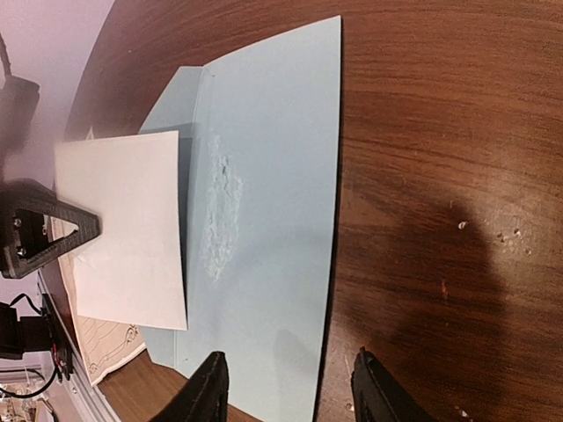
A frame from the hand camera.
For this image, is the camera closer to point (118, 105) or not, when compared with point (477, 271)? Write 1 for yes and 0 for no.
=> 0
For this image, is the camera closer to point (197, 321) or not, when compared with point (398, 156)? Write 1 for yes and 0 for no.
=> 0
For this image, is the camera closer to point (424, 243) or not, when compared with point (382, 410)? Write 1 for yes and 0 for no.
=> 0
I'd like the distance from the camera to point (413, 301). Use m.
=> Its depth is about 0.103 m.
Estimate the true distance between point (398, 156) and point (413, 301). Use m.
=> 0.058 m
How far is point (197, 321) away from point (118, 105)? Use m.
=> About 0.264 m apart.
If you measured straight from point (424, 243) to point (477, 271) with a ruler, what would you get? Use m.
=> ~0.023 m
